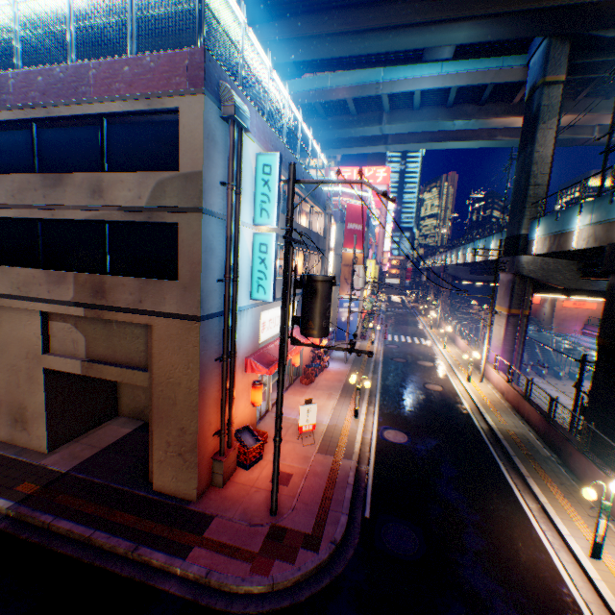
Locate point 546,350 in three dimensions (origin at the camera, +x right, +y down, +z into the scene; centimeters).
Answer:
(3905, 699, 5028)

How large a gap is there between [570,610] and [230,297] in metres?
11.6

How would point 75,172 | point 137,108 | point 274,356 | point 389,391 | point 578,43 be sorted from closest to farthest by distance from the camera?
1. point 137,108
2. point 75,172
3. point 274,356
4. point 389,391
5. point 578,43

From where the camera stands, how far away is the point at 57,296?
10.0 metres

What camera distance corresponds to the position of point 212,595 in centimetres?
705

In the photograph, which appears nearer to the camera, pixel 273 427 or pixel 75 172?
pixel 75 172

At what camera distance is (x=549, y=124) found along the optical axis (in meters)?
22.5

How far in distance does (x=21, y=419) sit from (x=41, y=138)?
397 inches

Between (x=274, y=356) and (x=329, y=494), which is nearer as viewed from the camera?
(x=329, y=494)

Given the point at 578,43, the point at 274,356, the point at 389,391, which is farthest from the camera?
the point at 578,43

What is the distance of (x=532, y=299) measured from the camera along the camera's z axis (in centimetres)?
5725

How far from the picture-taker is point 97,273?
9648 mm

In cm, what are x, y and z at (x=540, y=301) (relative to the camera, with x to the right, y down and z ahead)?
(4149, -111, 5475)

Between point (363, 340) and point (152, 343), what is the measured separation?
25.6 meters

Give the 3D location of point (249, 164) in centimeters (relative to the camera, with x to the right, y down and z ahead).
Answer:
(-203, -499, 1074)

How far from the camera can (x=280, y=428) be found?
8820mm

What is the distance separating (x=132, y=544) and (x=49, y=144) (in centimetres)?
1246

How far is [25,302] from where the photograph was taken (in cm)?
1041

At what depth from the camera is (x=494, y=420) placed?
53.2 ft

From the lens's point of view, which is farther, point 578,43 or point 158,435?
point 578,43

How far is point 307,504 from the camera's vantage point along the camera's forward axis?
9.65m

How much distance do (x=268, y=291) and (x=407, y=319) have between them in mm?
43379

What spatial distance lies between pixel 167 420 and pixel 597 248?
23.2 m
